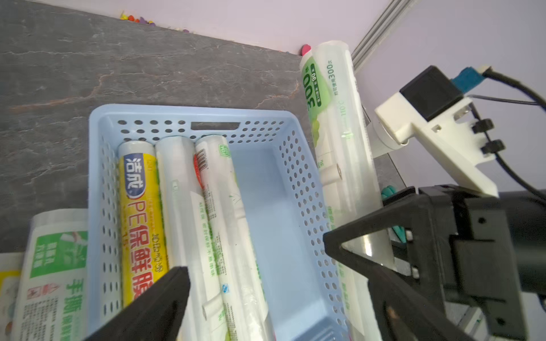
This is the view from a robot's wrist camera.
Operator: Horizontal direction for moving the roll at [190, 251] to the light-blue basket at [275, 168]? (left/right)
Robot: right
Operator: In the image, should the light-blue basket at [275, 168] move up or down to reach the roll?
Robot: down
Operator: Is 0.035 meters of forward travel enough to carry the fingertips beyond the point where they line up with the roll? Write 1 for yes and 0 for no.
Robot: 0
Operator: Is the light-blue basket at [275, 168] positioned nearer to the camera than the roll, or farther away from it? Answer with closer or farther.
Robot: farther
